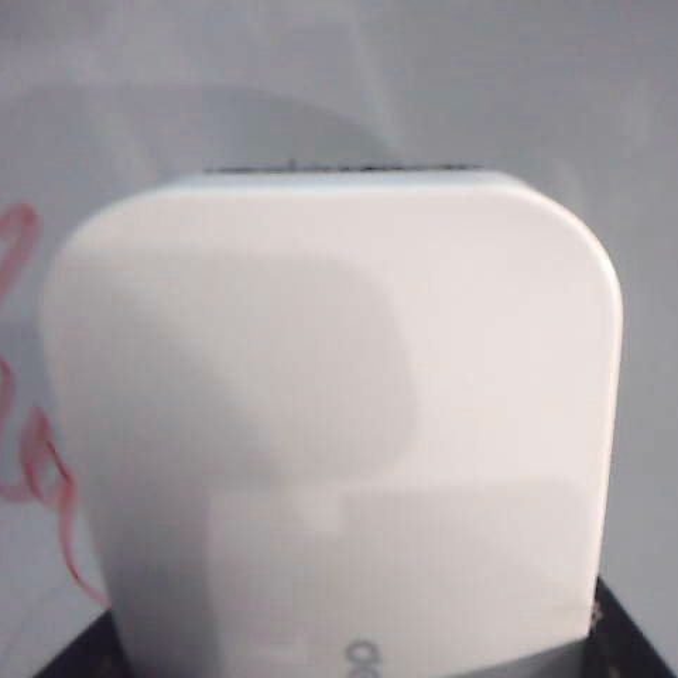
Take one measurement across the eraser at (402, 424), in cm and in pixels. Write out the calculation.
Real size ≈ 6.7 cm
Endpoints: (61, 424), (613, 424)
Apparent size = 613 - 61 = 552 px
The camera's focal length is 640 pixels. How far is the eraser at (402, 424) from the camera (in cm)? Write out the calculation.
Distance from the camera = focal length × real size / apparent size = 640 × 6.7 / 552 = 7.8 cm
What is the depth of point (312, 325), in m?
0.075
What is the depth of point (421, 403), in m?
0.079
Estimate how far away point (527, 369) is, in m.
0.078
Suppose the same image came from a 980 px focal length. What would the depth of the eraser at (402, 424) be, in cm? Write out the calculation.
Distance from the camera = focal length × real size / apparent size = 980 × 6.7 / 552 = 11.9 cm
